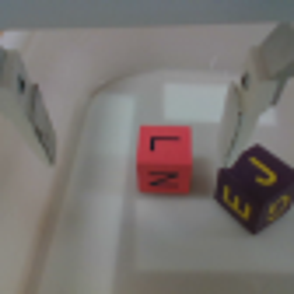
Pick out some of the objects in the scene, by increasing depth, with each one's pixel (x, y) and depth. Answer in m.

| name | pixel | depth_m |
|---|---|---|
| dark purple letter cube | [257, 190] | 0.215 |
| white plastic tray | [110, 239] | 0.236 |
| red letter cube | [162, 152] | 0.238 |

